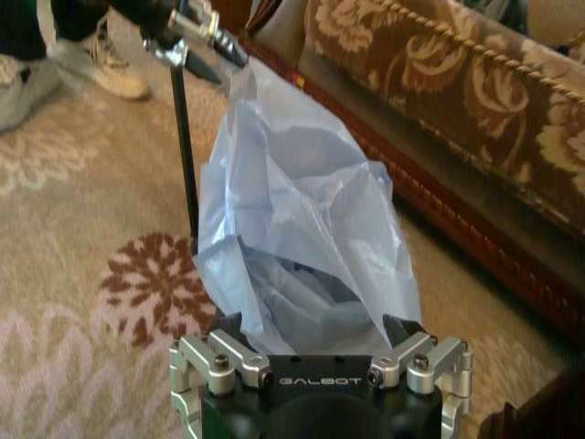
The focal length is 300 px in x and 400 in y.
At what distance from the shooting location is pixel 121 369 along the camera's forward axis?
17.37 inches

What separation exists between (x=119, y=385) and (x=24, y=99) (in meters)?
0.590

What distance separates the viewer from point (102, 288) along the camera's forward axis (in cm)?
50.7

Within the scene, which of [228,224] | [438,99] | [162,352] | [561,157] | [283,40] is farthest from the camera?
[283,40]

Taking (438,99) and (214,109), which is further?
(214,109)

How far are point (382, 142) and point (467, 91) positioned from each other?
0.850 feet

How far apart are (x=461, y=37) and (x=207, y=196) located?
0.669 m

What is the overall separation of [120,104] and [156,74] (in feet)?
0.784

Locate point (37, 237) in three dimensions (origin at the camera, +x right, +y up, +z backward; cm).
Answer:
(-46.1, -1.7, -52.3)

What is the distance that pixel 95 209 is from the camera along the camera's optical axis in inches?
23.70

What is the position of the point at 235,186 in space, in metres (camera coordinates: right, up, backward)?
(-0.058, 0.028, -0.285)

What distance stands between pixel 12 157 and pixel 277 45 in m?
0.772

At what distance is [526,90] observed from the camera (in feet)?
2.059

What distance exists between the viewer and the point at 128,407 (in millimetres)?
416

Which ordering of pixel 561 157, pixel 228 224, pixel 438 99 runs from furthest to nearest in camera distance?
pixel 438 99 > pixel 561 157 > pixel 228 224

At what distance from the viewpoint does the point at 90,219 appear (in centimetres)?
58.5

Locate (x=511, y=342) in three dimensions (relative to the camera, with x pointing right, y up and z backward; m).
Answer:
(0.562, -0.230, -0.768)

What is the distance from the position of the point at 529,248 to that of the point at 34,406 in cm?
100.8

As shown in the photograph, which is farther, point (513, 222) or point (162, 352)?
point (513, 222)

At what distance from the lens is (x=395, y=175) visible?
2.935 ft

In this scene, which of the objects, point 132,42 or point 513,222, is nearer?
point 513,222

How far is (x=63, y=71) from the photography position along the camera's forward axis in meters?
0.860

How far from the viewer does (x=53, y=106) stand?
2.464 feet
